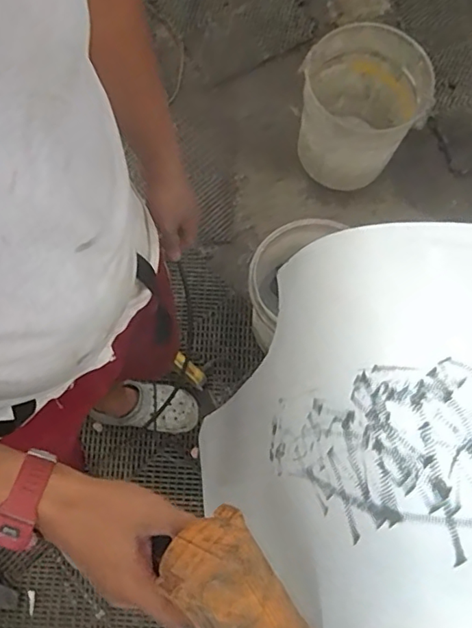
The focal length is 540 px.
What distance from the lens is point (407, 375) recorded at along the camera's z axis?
0.466 metres

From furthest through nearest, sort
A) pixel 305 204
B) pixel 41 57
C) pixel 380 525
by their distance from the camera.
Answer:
pixel 305 204 > pixel 380 525 > pixel 41 57

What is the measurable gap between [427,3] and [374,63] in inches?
17.41

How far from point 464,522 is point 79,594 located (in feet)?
3.752

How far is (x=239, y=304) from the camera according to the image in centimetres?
150.8

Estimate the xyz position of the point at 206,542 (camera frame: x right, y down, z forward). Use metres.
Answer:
(-0.020, 0.157, 0.352)

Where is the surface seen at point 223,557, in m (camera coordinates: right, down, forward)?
(-0.008, 0.160, 0.336)

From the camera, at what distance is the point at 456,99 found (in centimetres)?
170.5

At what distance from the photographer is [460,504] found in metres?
0.422

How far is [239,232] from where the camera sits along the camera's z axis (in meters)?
1.591

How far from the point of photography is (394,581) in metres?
0.431

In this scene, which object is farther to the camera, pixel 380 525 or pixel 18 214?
pixel 380 525

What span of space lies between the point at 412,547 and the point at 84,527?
0.266 metres

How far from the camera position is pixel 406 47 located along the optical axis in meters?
1.443

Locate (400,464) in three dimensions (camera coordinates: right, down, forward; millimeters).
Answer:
(139, 130, 449)

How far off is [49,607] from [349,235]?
3.836ft

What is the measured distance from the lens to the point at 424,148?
1.768m

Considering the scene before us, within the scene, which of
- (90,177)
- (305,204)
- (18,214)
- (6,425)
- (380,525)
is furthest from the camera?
(305,204)

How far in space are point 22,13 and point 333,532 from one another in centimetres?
44.4

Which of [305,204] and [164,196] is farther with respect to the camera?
[305,204]

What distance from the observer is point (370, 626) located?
432 millimetres

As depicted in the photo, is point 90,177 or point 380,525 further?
point 380,525

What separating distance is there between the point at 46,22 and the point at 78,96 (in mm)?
56
